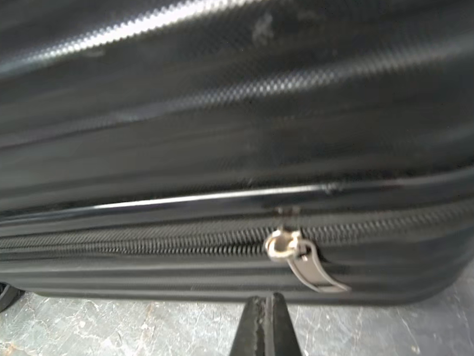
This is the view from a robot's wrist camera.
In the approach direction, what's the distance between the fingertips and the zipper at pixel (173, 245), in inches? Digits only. 0.7
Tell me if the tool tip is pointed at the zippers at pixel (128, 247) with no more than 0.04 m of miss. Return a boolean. False
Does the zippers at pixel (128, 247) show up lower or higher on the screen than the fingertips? Higher
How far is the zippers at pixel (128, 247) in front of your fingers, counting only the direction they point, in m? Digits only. 0.024
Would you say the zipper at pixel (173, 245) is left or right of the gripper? left
